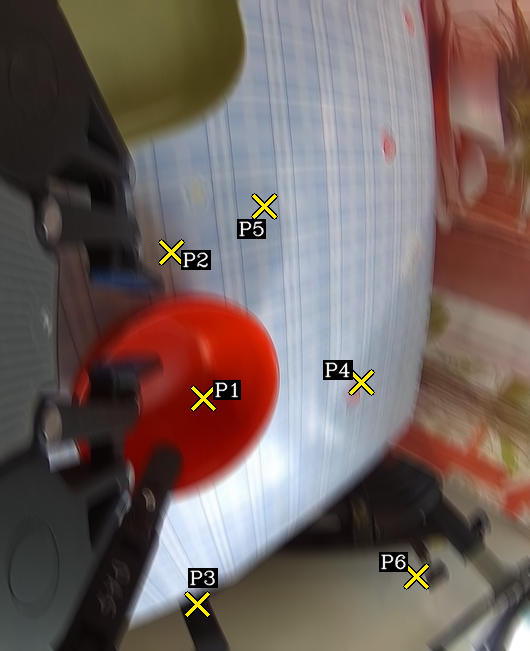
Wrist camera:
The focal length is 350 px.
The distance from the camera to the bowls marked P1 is 8.4 inches.
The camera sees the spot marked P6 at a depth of 28.9 inches.
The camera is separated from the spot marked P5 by 8.7 inches.
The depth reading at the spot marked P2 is 7.6 inches.
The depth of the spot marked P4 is 14.8 inches.
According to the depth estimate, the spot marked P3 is 20.0 inches from the camera.
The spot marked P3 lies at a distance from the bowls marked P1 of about 23.0 inches.
